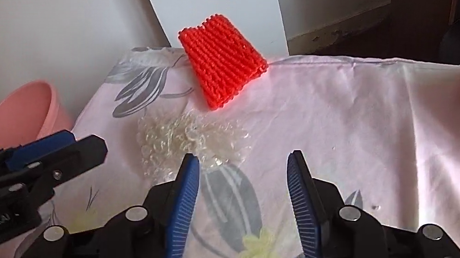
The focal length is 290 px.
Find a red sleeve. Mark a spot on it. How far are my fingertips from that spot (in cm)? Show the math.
Where the fingertips would meet: at (244, 165), depth ≈ 12.9 cm
Red sleeve: at (222, 66), depth ≈ 27.2 cm
Forward = object depth - fingertip depth = 27.2 - 12.9 = 14.3 cm
Right of the fingertips ≈ -2.1 cm
Down from the fingertips ≈ -5.6 cm
Distance = √(forward² + right² + down²) = √(14.3² + (-2.1)² + (-5.6)²) = 15.5 cm
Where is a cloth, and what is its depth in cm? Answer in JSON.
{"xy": [380, 174], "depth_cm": 18.3}
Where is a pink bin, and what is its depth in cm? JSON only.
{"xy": [18, 120], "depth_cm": 37.6}
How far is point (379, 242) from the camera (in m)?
0.065
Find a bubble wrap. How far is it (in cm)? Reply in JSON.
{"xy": [189, 139], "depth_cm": 25.4}
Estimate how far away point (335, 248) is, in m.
0.069
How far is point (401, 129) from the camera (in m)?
0.193
